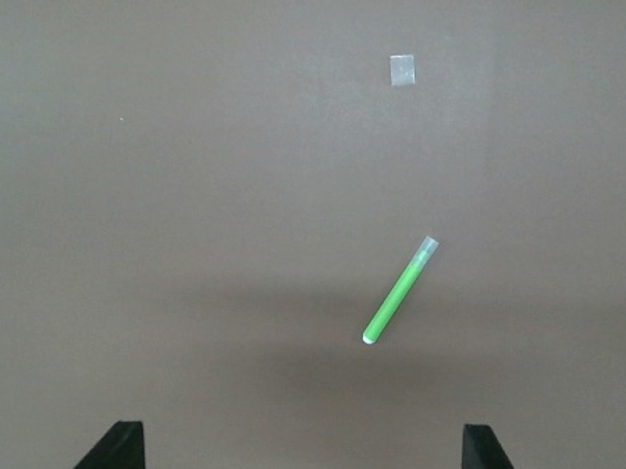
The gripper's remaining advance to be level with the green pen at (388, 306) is 40.0cm.
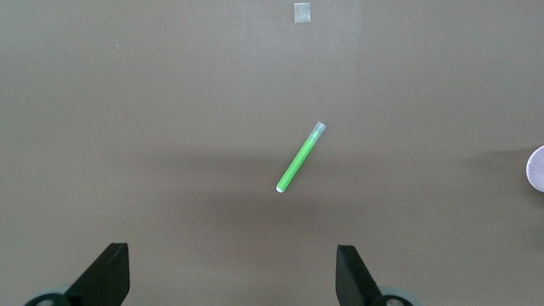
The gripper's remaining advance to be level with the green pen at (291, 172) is 39.8cm.
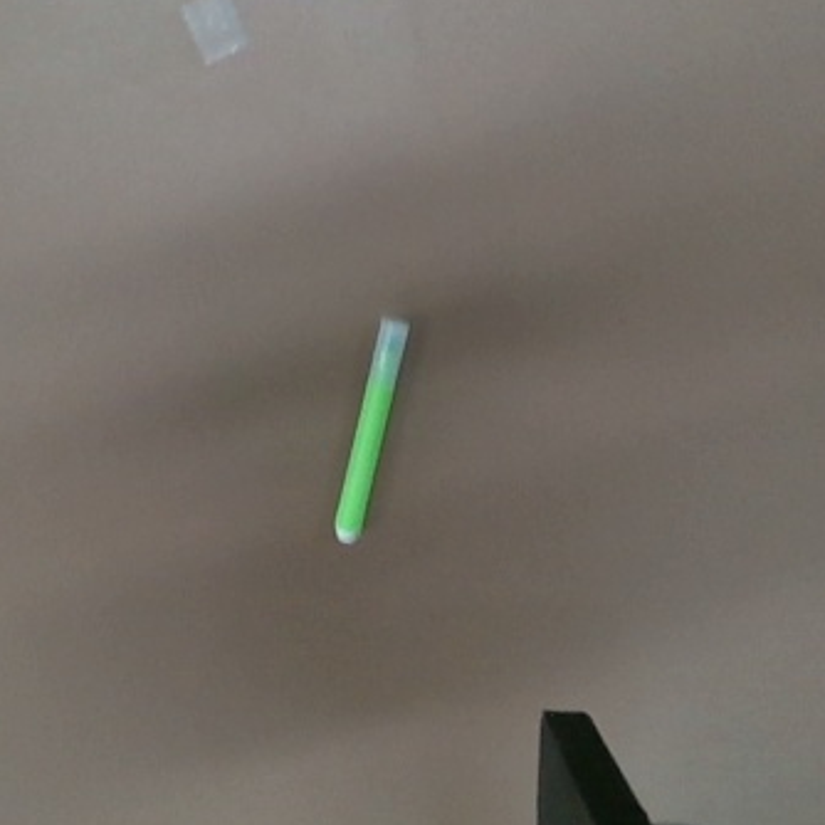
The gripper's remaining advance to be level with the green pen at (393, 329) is 35.8cm.
